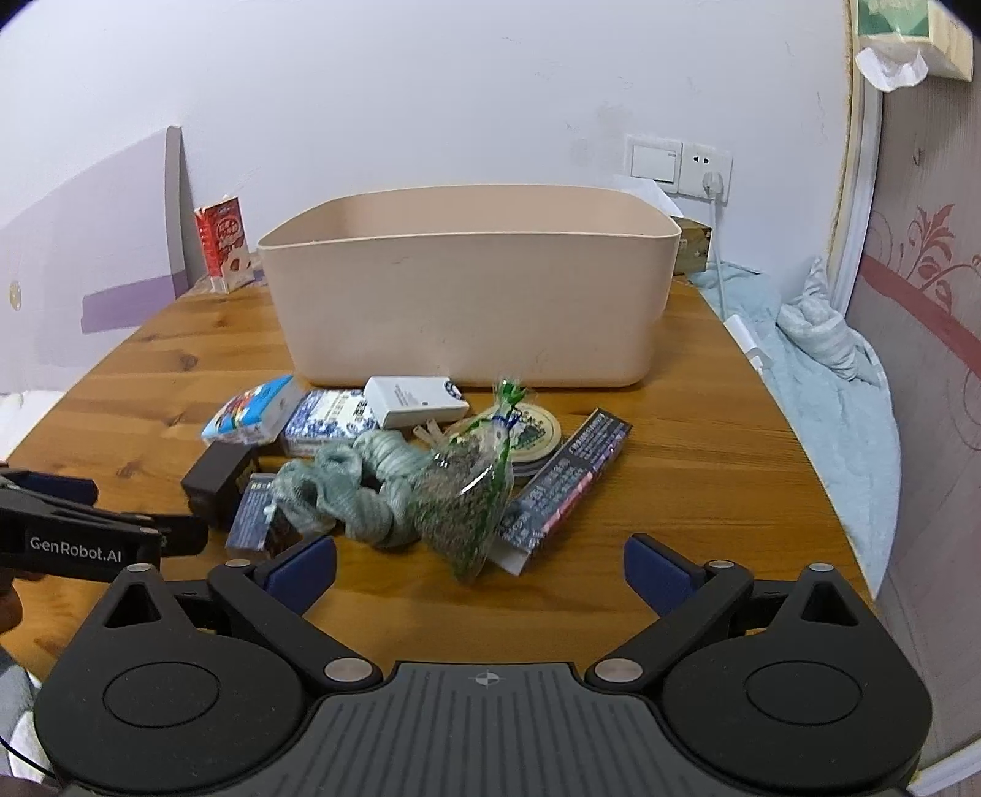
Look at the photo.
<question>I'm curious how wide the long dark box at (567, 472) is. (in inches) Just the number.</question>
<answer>1.0</answer>
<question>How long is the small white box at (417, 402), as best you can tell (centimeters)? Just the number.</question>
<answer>6.4</answer>
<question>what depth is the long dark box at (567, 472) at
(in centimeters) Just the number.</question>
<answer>23.0</answer>
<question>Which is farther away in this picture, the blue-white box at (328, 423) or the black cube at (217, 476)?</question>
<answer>blue-white box</answer>
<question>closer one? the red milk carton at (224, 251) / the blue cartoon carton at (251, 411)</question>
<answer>blue cartoon carton</answer>
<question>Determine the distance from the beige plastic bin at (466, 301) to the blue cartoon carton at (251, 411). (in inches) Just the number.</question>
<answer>5.9</answer>
